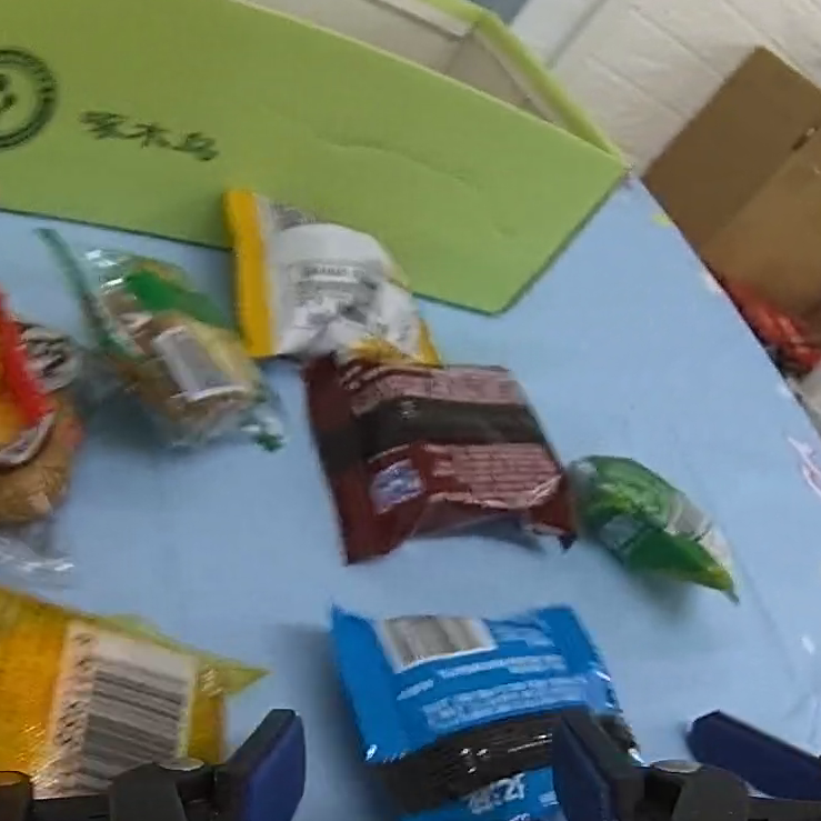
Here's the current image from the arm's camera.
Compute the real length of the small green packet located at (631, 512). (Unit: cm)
7.5 centimetres
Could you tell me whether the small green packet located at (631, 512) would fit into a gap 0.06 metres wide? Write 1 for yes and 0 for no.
1
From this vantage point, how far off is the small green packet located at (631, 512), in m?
0.284 metres
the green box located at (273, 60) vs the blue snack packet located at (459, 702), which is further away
the green box
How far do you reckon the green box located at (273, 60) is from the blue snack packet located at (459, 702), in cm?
19.5 centimetres
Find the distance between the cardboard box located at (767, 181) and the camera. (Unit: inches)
32.2 inches
